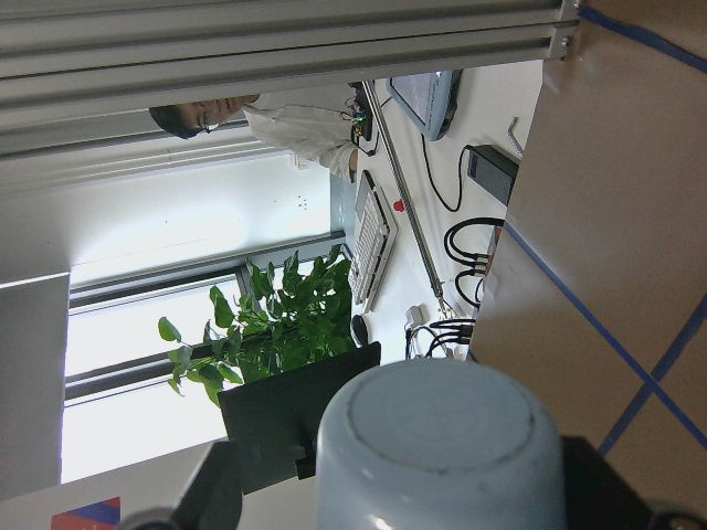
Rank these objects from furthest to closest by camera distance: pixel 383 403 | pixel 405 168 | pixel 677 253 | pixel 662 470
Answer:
pixel 405 168 → pixel 662 470 → pixel 677 253 → pixel 383 403

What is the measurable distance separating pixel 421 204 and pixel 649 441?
0.619m

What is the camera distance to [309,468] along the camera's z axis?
1068 millimetres

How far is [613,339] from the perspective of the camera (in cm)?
48.3

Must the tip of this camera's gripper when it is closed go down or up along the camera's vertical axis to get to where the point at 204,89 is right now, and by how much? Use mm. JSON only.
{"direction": "up", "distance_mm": 180}

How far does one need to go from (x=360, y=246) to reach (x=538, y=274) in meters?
0.803

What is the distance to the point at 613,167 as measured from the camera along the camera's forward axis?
0.438 meters

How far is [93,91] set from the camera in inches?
13.44

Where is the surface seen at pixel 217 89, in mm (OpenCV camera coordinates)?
(-98, -124, 363)

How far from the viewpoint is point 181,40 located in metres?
0.338

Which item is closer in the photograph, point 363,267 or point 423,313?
point 423,313

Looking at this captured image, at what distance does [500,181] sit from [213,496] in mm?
622

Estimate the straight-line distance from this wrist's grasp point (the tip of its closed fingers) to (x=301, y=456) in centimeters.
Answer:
104.1

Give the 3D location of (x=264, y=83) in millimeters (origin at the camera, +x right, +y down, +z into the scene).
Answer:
(-66, -131, 372)

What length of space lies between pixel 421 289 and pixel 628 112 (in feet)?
2.302

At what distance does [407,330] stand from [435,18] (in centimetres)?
87.4

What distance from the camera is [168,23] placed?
33.1cm

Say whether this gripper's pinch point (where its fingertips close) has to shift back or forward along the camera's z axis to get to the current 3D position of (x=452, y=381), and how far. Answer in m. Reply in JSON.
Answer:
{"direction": "back", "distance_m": 0.021}

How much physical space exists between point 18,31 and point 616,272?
0.488m

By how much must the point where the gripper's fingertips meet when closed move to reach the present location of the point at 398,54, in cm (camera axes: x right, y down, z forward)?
(2.1, -21.9, 23.4)

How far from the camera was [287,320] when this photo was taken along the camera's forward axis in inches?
120.64

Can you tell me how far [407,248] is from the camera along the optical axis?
3.644 feet

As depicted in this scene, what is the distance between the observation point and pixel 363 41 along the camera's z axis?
1.248 feet

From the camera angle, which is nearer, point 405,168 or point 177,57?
point 177,57

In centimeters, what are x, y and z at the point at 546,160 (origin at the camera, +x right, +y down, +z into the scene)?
(19.2, -10.5, 51.7)

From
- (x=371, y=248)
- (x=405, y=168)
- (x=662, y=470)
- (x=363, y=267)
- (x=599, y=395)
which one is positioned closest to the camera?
(x=662, y=470)

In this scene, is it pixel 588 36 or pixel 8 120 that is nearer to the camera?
pixel 8 120
